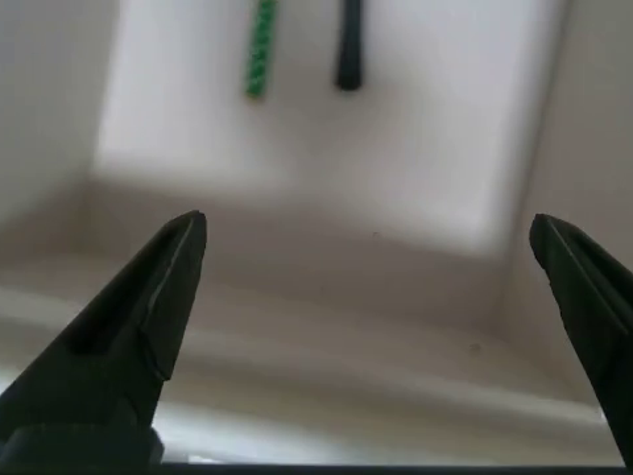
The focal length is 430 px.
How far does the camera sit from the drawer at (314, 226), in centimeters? It's roughly 34.7 cm from the lens.
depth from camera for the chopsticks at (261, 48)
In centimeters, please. That's 33.3 cm.
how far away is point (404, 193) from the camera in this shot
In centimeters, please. 34.1 cm from the camera.
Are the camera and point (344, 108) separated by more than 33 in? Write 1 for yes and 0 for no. 0
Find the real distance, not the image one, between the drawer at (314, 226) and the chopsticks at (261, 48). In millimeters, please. About 144 mm, straight-line.
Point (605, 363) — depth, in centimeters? Depth: 8.6 cm.
